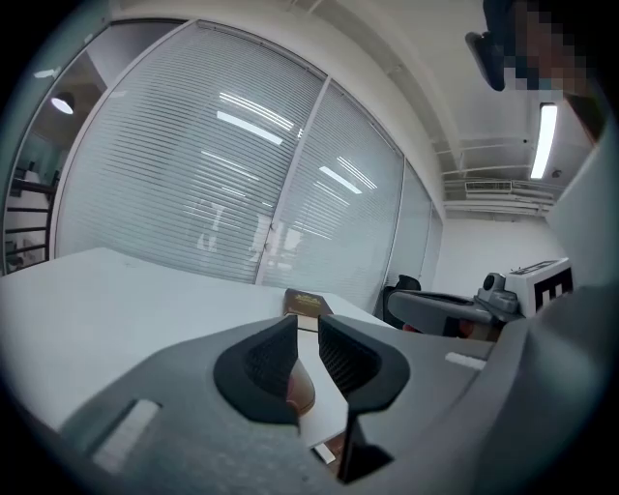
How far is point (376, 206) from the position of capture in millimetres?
1058

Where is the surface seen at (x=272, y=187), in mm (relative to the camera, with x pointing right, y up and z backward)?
(-177, 272, -648)

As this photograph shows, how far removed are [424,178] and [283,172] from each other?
76.85 inches

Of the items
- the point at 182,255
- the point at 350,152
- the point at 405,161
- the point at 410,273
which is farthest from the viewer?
the point at 410,273

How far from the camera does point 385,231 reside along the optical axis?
115.3 cm

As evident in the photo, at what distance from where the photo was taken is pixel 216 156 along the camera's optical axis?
50.1 centimetres

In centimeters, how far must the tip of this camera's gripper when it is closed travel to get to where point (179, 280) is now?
52.4

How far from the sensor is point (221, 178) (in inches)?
20.78

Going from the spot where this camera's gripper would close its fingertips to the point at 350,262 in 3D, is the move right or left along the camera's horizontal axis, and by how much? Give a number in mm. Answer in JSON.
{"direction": "right", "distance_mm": 267}

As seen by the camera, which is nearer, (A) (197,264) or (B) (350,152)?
(A) (197,264)

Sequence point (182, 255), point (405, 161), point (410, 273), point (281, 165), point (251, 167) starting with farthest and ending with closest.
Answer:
point (410, 273)
point (405, 161)
point (281, 165)
point (251, 167)
point (182, 255)

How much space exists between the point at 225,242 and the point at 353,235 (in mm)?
752

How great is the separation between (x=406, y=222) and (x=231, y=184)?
1566 millimetres

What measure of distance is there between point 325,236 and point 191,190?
693mm

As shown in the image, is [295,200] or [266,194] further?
[295,200]

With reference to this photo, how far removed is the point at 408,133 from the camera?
128.8 cm

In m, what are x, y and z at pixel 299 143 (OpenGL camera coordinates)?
(-0.056, 0.533, -0.676)

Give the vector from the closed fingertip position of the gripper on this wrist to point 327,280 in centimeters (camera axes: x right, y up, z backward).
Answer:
(9.9, -16.9, -76.7)

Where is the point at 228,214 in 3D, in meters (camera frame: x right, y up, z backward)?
(-0.343, 0.130, -0.564)

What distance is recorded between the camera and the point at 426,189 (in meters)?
1.651

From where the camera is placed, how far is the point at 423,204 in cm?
162.3

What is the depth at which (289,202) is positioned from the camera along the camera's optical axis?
0.697 m

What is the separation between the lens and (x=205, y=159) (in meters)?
0.479

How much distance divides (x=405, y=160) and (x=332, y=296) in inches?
61.59

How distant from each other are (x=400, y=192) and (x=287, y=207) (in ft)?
3.862

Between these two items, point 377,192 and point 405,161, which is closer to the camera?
point 377,192

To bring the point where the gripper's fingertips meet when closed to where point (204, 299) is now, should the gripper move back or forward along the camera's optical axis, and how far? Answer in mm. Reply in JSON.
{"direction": "forward", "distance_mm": 246}
